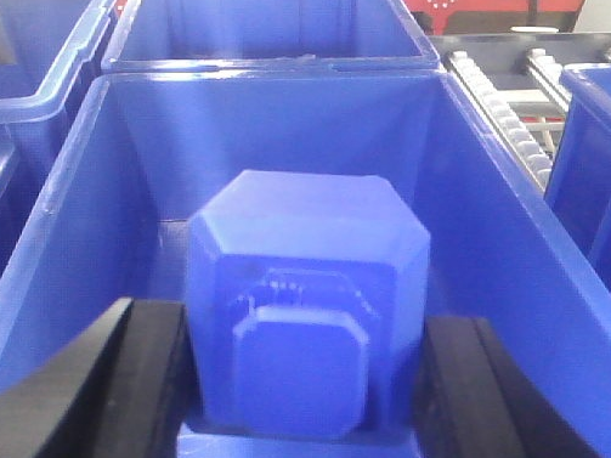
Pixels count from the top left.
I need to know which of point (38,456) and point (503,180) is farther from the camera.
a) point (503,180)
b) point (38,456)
a
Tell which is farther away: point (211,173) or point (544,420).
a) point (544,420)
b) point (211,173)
b
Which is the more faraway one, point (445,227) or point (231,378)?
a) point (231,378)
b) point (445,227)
b
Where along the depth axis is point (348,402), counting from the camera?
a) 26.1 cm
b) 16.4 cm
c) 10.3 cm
c
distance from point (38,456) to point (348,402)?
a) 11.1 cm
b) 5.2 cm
b
